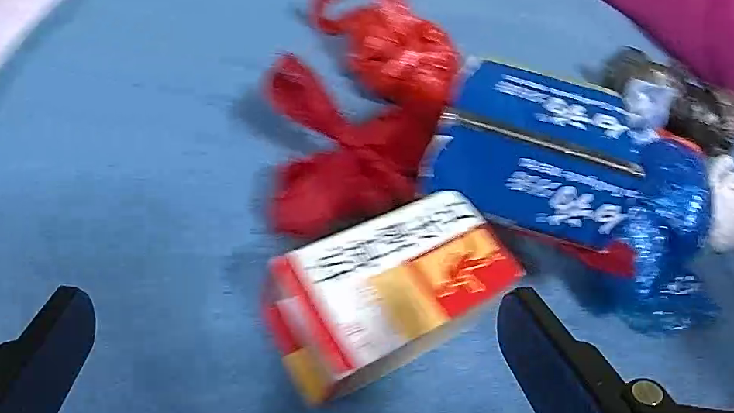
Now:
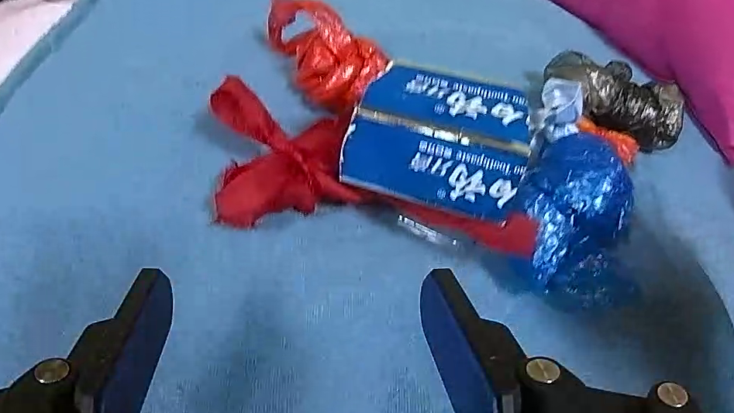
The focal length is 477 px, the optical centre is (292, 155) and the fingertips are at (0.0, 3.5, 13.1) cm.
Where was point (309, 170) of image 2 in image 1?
[383, 171]
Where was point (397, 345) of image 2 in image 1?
[475, 369]
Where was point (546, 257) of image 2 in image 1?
[640, 279]
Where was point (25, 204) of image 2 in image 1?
[36, 198]
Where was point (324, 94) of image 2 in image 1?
[382, 80]
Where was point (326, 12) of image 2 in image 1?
out of view
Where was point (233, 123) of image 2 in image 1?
[293, 112]
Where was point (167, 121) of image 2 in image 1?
[203, 105]
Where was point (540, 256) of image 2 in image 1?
[636, 279]
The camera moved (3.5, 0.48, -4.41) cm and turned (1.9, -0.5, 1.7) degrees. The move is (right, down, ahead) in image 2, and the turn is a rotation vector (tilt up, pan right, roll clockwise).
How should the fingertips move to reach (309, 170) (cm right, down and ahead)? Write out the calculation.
Same point in image 1: (383, 171)
Lens distortion: small
Without the rotation = (383, 171) rotated by (-1.9, 0.5, -1.7) degrees = (388, 184)
Shift in x = 388 - 309 = 79 px
Pixels from centre = 388 - 292 = 96 px
Depth = (focal length * move right - pixels from centre * move ahead) / shift = (477 * 3.5 - 96 * (-4.41)) / 79 = (1669.5 - (-423.36)) / 79 = 2092.86 / 79 = 26.5 cm
Right of the camera = (x - centre x) * depth / focal length = (309 - 292) * 26.5 / 477 = 0.9 cm
Down from the camera = (y - centre y) * depth / focal length = (170 - 155) * 26.5 / 477 = 0.8 cm
Offset = (right, down, depth) - fingertips = (0.9, 0.8, 26.5) - (0.0, 3.5, 13.1) = (0.9, -2.7, 13.4) cm
If I closed now, would that point be between the fingertips? no
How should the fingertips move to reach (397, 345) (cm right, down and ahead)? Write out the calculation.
Same point in image 1: (475, 369)
Lens distortion: too large to triangulate
Depth ≈ 21.5 cm
Right of the camera ≈ 5.1 cm
Down from the camera ≈ 9.2 cm
Offset = (right, down, depth) - fingertips = (5.1, 9.2, 21.5) - (0.0, 3.5, 13.1) = (5.1, 5.7, 8.4) cm
If I closed now, would that point be between the fingertips? no
